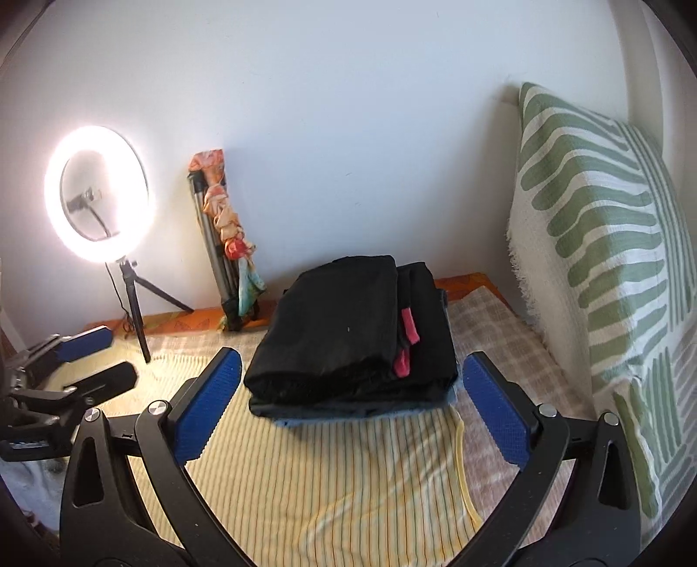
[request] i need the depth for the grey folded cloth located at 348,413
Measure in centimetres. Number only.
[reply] 26.6
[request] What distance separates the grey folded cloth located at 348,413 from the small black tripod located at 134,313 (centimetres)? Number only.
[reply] 42.9
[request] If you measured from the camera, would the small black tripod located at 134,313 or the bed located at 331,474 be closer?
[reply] bed
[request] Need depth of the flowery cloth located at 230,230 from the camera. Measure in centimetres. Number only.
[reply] 37.7
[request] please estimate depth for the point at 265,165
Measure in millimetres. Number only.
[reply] 397
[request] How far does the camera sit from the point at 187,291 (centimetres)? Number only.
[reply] 48.6
